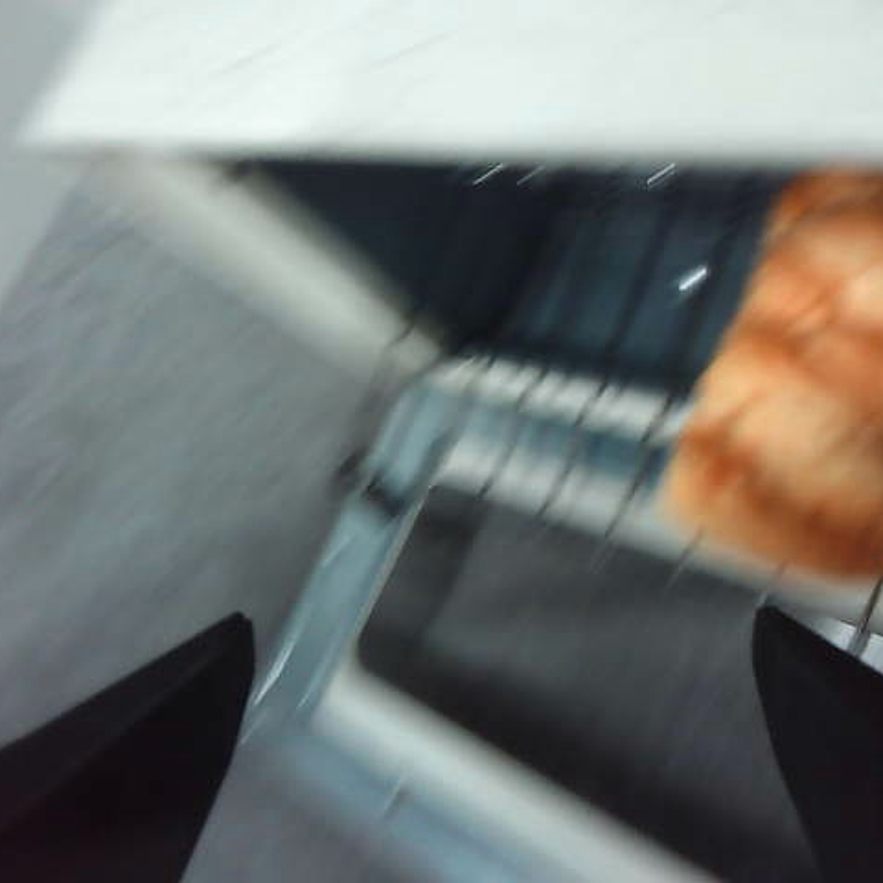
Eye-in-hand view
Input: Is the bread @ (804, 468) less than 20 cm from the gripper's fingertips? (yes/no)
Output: Yes
